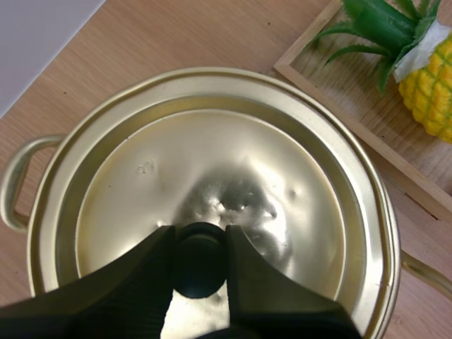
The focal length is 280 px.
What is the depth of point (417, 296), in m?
0.20
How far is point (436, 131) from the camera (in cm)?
16.5
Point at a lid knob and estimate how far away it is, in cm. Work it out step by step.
Location: (200, 267)
Endpoints: (199, 222), (199, 298)
Span in pixels = 298 - 222 = 76 px
Physical span ≈ 3.2 cm
Depth = focal length × physical span / span in pixels = 280 × 3.2 / 76 = 11.8 cm
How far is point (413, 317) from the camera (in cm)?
19.4
